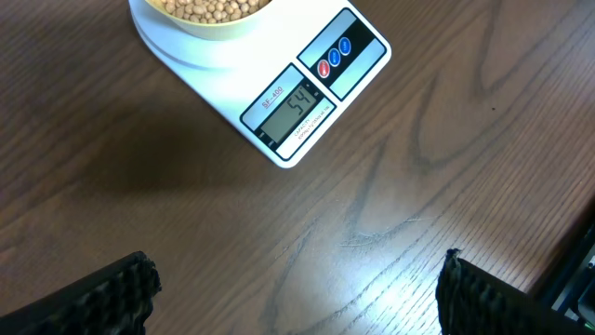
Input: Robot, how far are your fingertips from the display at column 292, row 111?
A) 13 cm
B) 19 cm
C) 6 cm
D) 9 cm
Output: B)
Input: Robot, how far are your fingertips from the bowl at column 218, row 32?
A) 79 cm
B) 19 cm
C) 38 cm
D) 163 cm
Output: B)
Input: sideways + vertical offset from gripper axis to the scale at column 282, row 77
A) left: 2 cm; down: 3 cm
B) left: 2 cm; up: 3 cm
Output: B)
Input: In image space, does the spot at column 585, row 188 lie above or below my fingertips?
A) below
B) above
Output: B)
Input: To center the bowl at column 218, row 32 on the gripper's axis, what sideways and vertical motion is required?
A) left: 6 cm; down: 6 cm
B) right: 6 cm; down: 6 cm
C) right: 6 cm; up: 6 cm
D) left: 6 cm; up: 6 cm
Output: D)
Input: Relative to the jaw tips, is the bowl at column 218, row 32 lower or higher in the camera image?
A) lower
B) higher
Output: B)
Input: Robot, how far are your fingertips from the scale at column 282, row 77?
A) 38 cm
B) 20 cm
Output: B)
